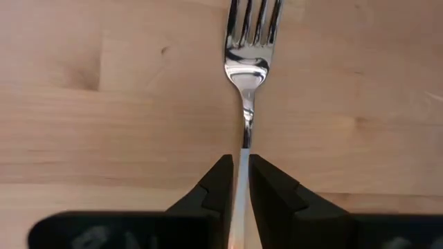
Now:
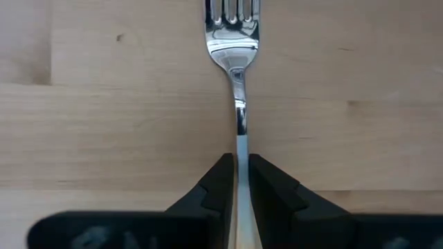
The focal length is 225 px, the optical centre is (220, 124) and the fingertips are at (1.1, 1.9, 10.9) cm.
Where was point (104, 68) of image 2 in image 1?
[146, 77]
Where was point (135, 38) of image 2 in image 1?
[177, 51]
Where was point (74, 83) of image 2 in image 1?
[118, 89]
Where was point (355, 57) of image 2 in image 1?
[361, 80]
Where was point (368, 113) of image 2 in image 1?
[370, 129]
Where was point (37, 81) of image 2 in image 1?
[86, 87]
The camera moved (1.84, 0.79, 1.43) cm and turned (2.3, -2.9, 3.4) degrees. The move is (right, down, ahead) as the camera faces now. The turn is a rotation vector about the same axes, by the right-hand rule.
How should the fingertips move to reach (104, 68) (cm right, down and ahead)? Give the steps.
Same point in image 1: (146, 77)
Lens distortion: small
With the camera's turn undone = (146, 77) rotated by (-2.3, 2.9, -3.4) degrees = (157, 91)
Shift in x = 157 − 104 = 53 px
Pixels from centre = 157 − 220 = -63 px
Depth = (focal length × move right − pixels from centre × move ahead) / shift = (225 × 1.84 − (-63) × 1.43) / 53 = (414 − (-90.09)) / 53 = 504.09 / 53 = 9.5 cm
Right of the camera = (x − centre x) × depth / focal length = (104 − 220) × 9.5 / 225 = -4.9 cm
Down from the camera = (y − centre y) × depth / focal length = (68 − 124) × 9.5 / 225 = -2.4 cm
Offset = (right, down, depth) − fingertips = (-4.9, -2.4, 9.5) − (1.1, 1.9, 10.9) = (-6.0, -4.3, -1.4) cm
Between the fingers? no
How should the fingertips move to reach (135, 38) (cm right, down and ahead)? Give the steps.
Same point in image 1: (177, 51)
Lens distortion: small
With the camera's turn undone = (177, 51) rotated by (-2.3, 2.9, -3.4) degrees = (185, 64)
Shift in x = 185 − 135 = 50 px
Pixels from centre = 185 − 220 = -35 px
Depth = (focal length × move right − pixels from centre × move ahead) / shift = (225 × 1.84 − (-35) × 1.43) / 50 = (414 − (-50.05)) / 50 = 464.05 / 50 = 9.3 cm
Right of the camera = (x − centre x) × depth / focal length = (135 − 220) × 9.3 / 225 = -3.5 cm
Down from the camera = (y − centre y) × depth / focal length = (38 − 124) × 9.3 / 225 = -3.6 cm
Offset = (right, down, depth) − fingertips = (-3.5, -3.6, 9.3) − (1.1, 1.9, 10.9) = (-4.6, -5.5, -1.6) cm
Between the fingers? no
